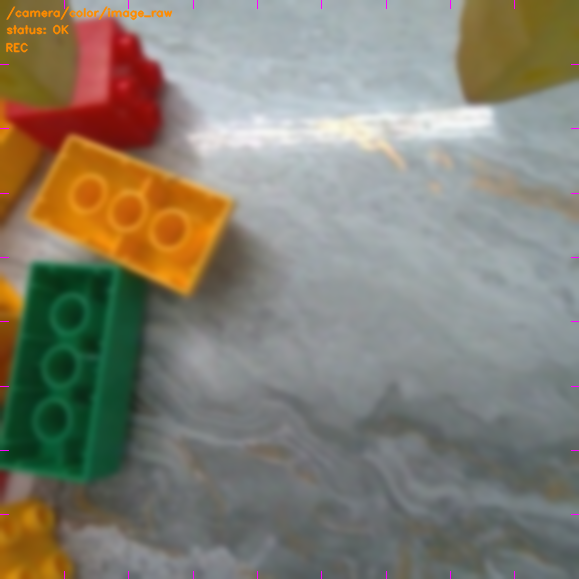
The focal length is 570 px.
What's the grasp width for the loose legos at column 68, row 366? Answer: around 3.6 centimetres
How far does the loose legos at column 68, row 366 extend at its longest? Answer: around 6.3 centimetres
